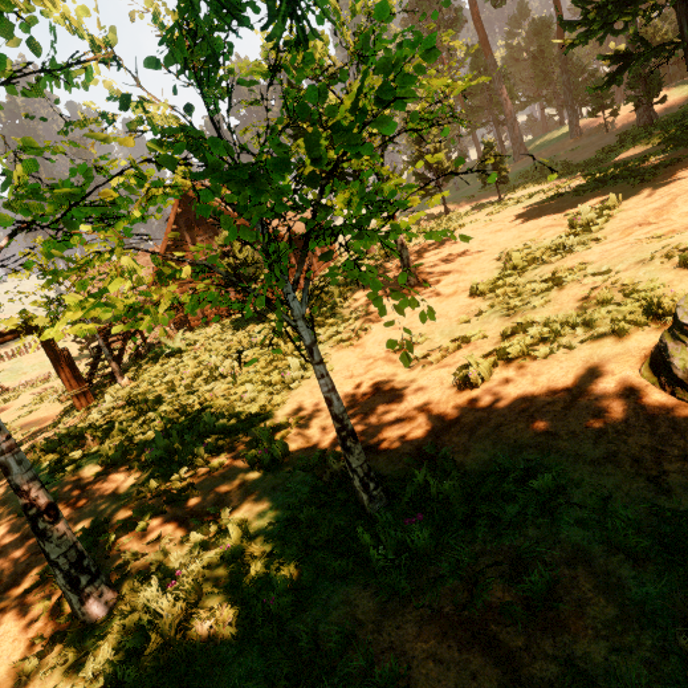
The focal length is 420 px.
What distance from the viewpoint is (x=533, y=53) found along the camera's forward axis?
46.9m

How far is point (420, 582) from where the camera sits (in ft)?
12.0

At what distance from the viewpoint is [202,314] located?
2403 centimetres

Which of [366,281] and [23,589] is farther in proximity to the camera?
[23,589]

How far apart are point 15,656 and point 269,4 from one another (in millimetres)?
6256

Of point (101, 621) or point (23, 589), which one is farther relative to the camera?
point (23, 589)

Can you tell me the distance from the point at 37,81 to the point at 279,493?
19.2 feet

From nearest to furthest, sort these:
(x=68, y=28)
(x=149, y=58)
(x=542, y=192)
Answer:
(x=149, y=58)
(x=68, y=28)
(x=542, y=192)

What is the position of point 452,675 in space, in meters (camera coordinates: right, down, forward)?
(0.70, 2.18, 2.93)

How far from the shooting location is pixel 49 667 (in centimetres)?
404

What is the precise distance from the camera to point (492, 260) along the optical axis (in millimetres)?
11638

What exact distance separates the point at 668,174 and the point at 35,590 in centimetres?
1576

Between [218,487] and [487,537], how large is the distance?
164 inches

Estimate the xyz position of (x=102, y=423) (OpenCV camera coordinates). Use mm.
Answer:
(-6558, 2147, 11058)

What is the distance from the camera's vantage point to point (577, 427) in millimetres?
4713

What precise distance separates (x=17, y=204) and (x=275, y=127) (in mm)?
2460

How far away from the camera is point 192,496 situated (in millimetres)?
6439

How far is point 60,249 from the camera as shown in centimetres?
457

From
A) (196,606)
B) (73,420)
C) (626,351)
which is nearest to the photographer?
(196,606)

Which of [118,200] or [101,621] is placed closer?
[101,621]

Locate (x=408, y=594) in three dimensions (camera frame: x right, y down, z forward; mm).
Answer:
(514, 2045, 3581)

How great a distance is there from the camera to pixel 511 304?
8.56 m

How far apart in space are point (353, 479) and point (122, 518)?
392cm
